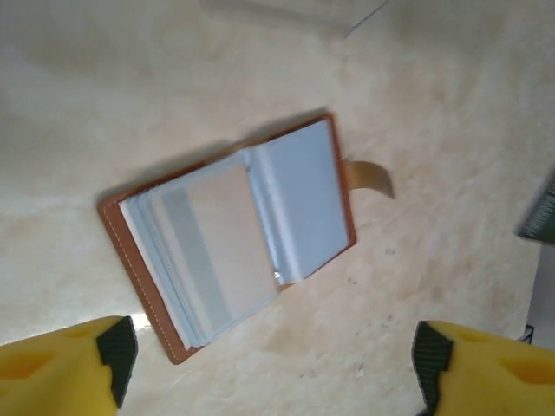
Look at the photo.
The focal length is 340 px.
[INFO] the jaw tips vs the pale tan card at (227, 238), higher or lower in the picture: lower
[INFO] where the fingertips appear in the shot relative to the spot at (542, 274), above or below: below
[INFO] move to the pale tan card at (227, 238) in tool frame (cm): left: 2.6, down: 2.6, forward: 9.6
